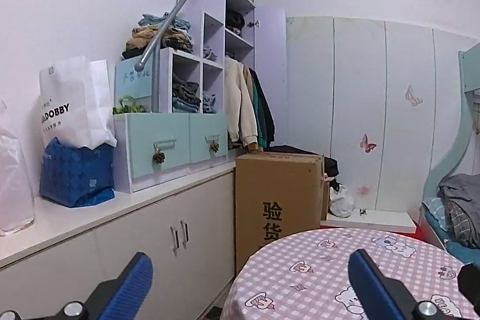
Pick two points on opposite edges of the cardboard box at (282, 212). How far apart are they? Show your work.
Actual size ≈ 46.7 cm
Edge pixels: (235, 212), (320, 212)
Size in the image = 320 - 235 = 85 px
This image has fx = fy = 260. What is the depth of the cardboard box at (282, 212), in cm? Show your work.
Depth = focal length · actual size / size in the image = 260 · 46.7 / 85 = 142.8 cm
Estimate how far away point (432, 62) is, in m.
1.448
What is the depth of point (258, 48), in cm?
183.1
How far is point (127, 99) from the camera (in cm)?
107.5
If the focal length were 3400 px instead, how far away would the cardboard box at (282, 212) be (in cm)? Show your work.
Depth = focal length · actual size / size in the image = 3400 · 46.7 / 85 = 1868.0 cm
